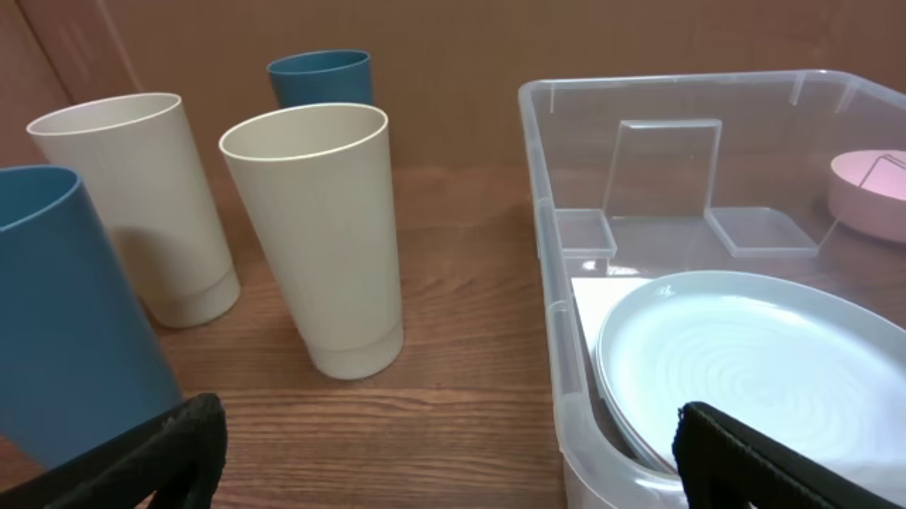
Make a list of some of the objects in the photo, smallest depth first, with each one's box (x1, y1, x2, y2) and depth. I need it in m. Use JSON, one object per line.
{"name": "blue cup", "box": [0, 165, 181, 468], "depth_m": 0.216}
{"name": "beige cup", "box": [219, 103, 403, 379], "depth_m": 0.221}
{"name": "white plate", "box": [597, 271, 906, 505], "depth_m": 0.278}
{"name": "beige cup", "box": [27, 93, 239, 328], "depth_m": 0.287}
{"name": "pink bowl", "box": [828, 150, 906, 243], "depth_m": 0.360}
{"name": "blue cup", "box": [268, 49, 374, 107], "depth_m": 0.370}
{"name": "clear plastic bin", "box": [520, 71, 906, 509], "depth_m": 0.441}

